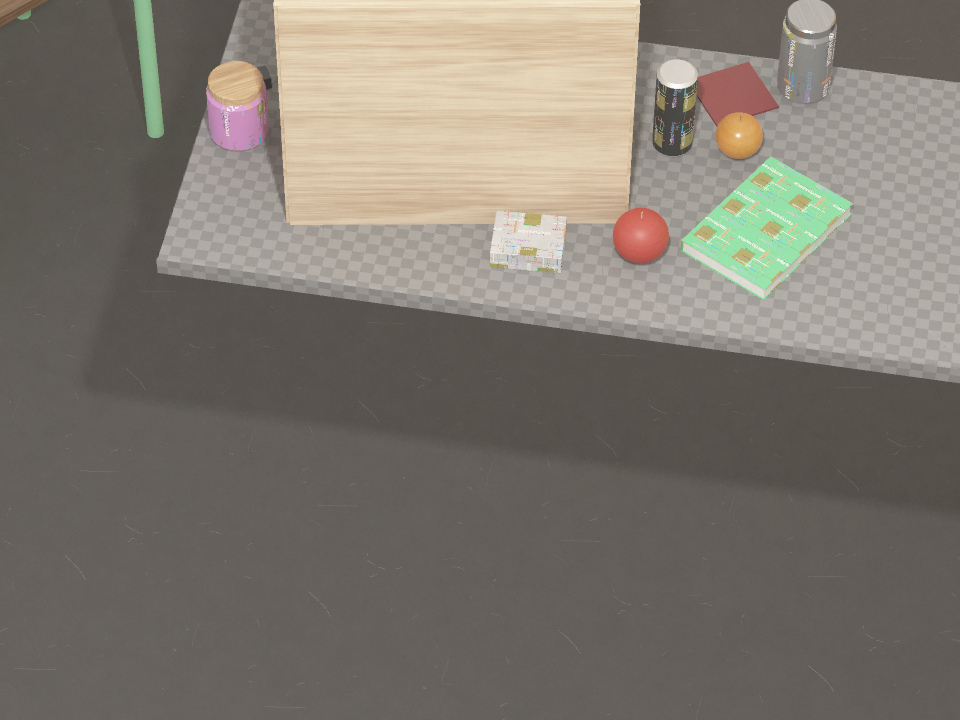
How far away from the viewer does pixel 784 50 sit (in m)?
4.282

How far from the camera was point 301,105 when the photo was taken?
4.023m

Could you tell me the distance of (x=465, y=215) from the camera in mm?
4179

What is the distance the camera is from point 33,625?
4834 mm

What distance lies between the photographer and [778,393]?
16.832ft

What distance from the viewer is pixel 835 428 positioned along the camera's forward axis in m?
5.085

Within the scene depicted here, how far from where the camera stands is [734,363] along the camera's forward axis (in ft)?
16.962

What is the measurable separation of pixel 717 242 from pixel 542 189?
0.765 ft

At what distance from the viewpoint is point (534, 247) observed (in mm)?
4127

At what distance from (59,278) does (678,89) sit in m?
1.468

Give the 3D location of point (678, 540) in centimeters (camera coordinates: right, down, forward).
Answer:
(30.2, 27.4, 494.2)

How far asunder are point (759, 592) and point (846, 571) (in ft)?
0.457

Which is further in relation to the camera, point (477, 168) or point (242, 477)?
point (242, 477)

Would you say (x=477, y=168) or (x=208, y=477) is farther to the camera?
(x=208, y=477)

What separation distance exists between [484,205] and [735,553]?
98.3cm

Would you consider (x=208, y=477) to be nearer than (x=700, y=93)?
No

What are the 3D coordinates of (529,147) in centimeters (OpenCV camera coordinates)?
(6.2, -26.7, 408.5)
